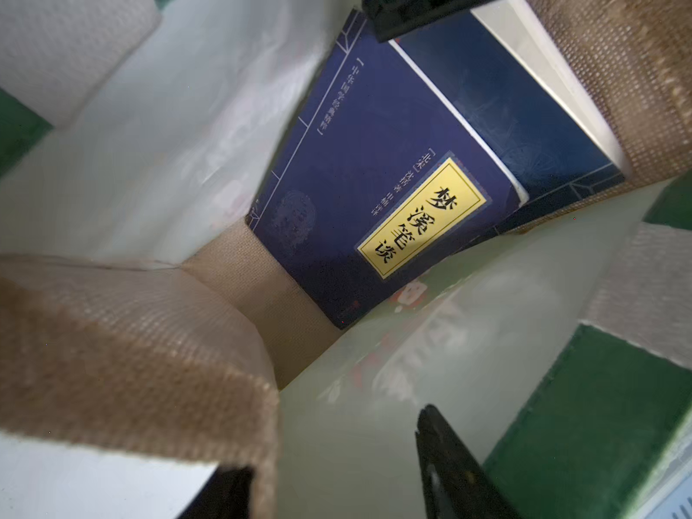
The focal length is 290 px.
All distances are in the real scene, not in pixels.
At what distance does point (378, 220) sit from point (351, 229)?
22mm

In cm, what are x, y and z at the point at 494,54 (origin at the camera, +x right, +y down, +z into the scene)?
(6.8, -8.9, 13.3)

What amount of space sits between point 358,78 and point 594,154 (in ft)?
0.396

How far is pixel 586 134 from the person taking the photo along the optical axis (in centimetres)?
13.0

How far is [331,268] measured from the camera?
23.2cm

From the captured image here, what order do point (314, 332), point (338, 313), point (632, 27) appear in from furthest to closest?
point (314, 332) > point (338, 313) > point (632, 27)

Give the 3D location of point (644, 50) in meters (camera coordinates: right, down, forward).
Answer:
(0.118, -0.077, 0.113)

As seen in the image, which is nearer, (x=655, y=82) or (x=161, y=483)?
(x=655, y=82)

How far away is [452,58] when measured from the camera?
14.1cm

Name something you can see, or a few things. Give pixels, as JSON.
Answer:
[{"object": "jute wall", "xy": [89, 337]}]

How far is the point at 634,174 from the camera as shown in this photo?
13.0cm

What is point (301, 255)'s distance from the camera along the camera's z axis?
0.797 feet

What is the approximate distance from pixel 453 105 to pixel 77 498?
399mm

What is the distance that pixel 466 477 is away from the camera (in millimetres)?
66

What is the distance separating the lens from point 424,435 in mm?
89

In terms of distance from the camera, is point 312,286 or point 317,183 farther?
point 312,286

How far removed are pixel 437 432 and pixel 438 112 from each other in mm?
141

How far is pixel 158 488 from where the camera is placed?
0.832 feet
